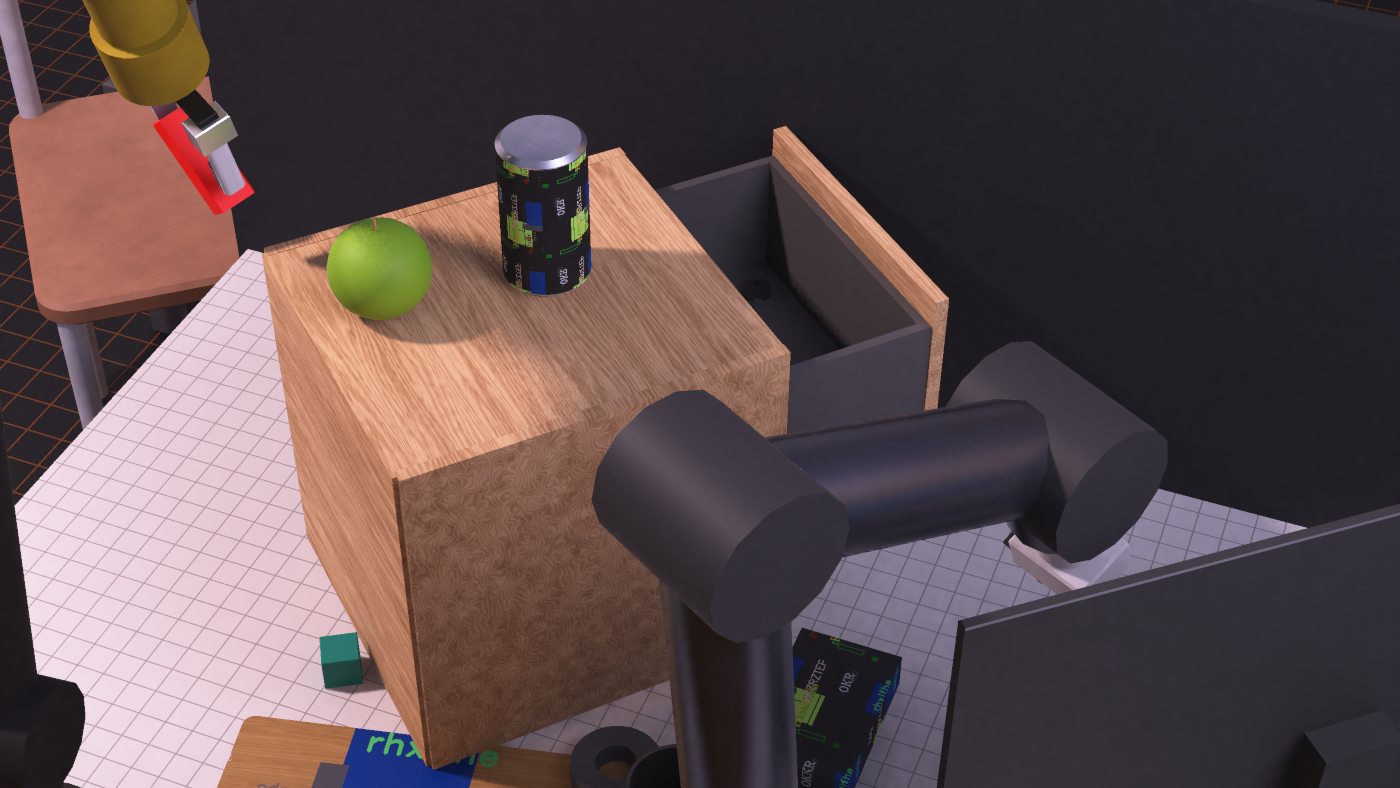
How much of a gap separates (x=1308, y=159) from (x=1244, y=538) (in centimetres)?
36.9

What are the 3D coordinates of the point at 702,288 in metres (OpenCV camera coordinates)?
(0.002, -0.078, 1.592)

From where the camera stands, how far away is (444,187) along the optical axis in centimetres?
197.0

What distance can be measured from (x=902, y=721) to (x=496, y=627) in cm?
33.7

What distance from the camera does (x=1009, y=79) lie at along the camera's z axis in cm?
167.1

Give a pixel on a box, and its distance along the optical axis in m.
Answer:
[838, 706], 1.644 m

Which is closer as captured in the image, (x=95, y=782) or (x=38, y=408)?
(x=95, y=782)

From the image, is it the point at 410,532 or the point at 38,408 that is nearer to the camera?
the point at 410,532

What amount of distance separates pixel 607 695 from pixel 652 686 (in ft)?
0.13

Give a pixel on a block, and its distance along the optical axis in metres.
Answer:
[340,660], 1.680 metres

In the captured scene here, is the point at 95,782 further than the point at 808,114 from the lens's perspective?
No

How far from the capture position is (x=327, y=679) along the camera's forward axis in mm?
1689

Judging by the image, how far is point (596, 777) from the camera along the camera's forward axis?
1608mm

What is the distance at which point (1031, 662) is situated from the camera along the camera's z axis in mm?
1170

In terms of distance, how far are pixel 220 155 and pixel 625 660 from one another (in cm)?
49.1

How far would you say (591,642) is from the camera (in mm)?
1631

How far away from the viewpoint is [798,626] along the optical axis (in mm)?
1751

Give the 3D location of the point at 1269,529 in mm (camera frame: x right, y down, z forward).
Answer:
(490, 116, 1839)

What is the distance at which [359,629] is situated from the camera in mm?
1725
